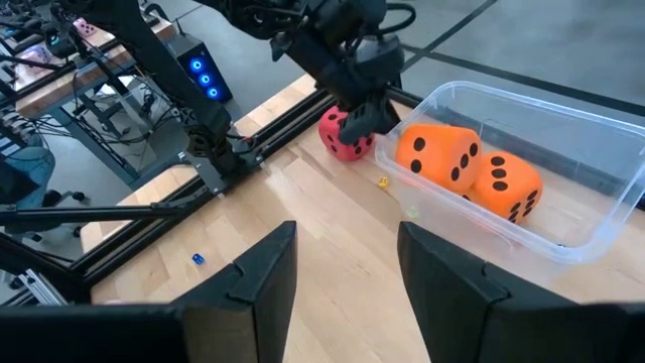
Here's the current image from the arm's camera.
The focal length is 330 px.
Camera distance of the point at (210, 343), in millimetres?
about 41 mm
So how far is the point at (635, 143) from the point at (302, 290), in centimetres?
about 47.8 cm
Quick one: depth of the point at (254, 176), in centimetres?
about 68.8 cm
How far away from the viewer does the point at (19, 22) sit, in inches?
about 78.3 in
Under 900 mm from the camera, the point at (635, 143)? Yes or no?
yes
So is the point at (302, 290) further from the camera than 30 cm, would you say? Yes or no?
yes
